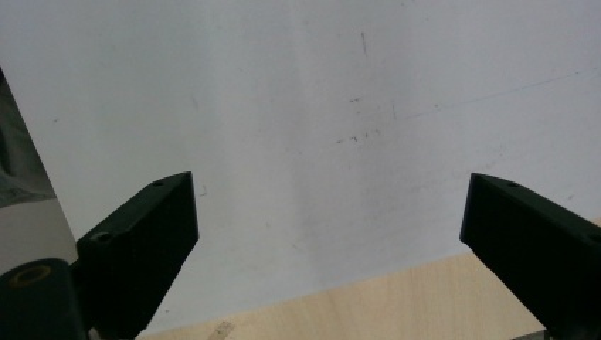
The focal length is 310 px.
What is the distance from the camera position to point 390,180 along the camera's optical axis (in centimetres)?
23.6

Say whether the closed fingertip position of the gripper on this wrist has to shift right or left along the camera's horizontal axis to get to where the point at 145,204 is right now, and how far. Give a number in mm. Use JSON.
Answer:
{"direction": "left", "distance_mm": 47}

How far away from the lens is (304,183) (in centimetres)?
23.1

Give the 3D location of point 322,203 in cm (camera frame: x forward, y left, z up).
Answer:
(23.5, -1.7, -2.6)

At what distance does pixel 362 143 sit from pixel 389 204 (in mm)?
53

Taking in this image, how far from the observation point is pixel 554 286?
68 mm

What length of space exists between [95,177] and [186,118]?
7.8 cm

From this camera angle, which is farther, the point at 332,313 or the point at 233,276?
the point at 332,313

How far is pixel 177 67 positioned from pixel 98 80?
53 millimetres

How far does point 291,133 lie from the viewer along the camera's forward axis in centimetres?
22.2

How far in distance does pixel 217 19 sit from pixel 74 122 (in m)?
0.120

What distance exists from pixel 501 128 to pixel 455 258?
113mm

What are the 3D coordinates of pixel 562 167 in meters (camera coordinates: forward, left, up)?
(0.246, -0.211, 0.001)

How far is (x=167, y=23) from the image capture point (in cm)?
20.1

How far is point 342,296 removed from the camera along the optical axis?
26.6cm

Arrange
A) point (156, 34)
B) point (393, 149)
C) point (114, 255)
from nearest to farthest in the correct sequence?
point (114, 255) < point (156, 34) < point (393, 149)

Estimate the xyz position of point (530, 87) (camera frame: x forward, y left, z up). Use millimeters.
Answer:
(230, -174, 62)

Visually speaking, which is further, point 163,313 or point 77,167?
point 163,313

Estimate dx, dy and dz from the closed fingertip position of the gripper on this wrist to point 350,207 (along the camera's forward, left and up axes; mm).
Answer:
(126, -30, -23)

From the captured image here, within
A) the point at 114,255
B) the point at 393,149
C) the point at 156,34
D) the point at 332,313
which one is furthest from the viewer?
the point at 332,313

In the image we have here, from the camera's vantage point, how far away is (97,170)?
216 millimetres

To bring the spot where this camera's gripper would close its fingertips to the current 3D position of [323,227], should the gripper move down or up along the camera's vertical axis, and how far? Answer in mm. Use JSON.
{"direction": "down", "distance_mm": 38}

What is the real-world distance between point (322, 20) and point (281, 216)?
0.467 ft

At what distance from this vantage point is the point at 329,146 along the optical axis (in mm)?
227

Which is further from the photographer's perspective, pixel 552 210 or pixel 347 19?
pixel 347 19

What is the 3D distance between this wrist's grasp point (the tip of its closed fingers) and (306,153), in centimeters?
11.6

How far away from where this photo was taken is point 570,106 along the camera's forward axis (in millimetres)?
236
